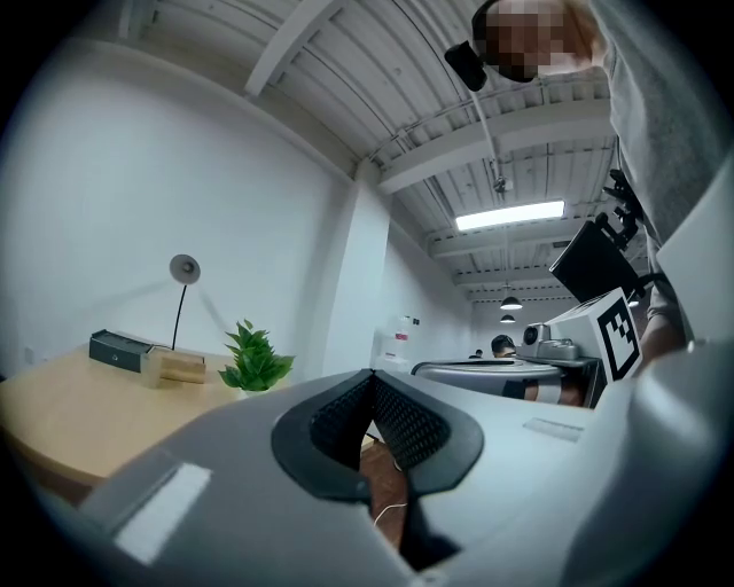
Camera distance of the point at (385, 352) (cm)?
Around 165.7 cm
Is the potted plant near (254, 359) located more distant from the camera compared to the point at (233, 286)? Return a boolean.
False
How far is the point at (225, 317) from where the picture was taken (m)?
Around 0.889 m
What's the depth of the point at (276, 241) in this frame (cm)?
Around 115.8 cm
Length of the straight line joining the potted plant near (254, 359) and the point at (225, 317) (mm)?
Around 736 mm
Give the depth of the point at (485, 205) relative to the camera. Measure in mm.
Around 2033 mm
